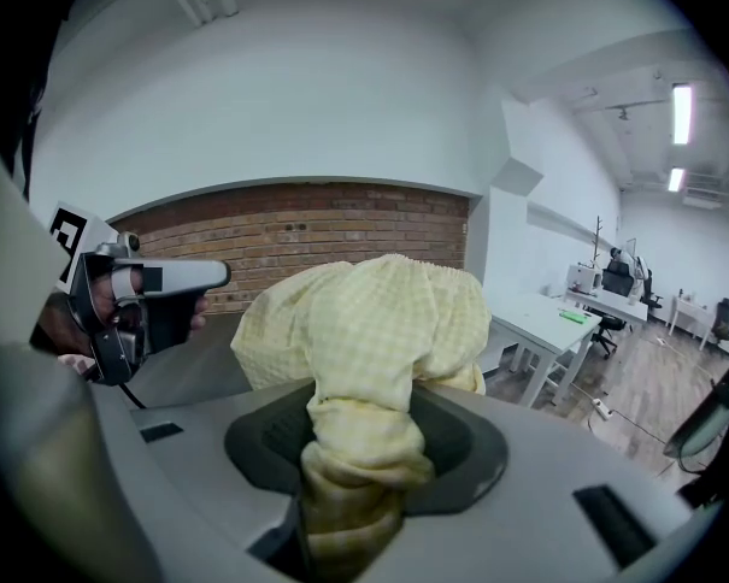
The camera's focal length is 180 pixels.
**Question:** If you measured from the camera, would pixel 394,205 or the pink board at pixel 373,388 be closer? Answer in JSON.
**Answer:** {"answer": null}

